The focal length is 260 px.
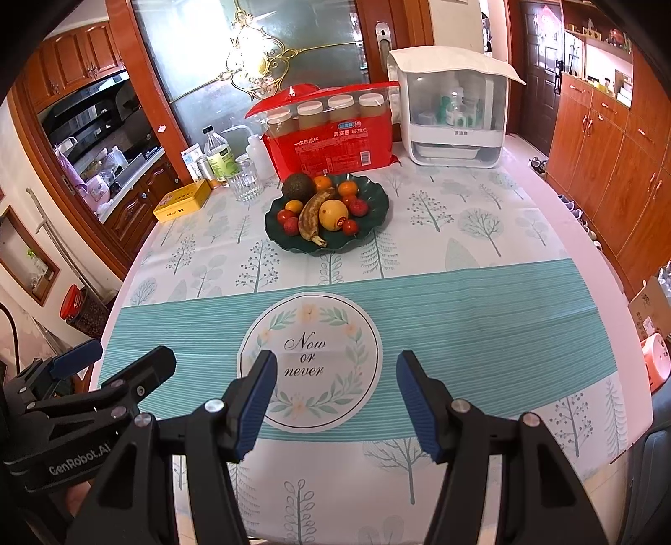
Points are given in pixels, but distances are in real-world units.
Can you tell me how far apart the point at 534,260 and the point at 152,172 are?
82.30 inches

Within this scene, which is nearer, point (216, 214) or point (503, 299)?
point (503, 299)

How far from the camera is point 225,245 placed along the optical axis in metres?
0.50

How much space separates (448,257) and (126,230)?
1.67m

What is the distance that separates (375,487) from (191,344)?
0.35m

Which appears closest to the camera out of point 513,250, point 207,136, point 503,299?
point 503,299

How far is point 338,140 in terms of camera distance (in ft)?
1.62

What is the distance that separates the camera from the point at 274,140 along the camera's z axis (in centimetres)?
47.5

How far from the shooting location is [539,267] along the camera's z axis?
13.19 inches

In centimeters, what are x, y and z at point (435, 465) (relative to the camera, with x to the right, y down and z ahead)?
(11.1, 20.0, 22.2)

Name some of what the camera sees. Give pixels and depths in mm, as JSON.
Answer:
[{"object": "yellow round fruit", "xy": [333, 214], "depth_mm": 422}, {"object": "spotted banana", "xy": [313, 215], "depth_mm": 444}, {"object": "avocado", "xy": [299, 186], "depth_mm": 482}, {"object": "dark green plate", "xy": [378, 209], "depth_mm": 456}]

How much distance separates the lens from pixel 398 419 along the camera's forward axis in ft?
0.87

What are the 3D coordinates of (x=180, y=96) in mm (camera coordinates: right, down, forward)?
(-475, -586, 503)

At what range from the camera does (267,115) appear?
1.435ft

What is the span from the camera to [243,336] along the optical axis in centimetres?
36.6

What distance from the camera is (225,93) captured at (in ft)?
1.75

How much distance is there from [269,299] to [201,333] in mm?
134

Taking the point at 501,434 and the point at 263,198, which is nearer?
the point at 501,434
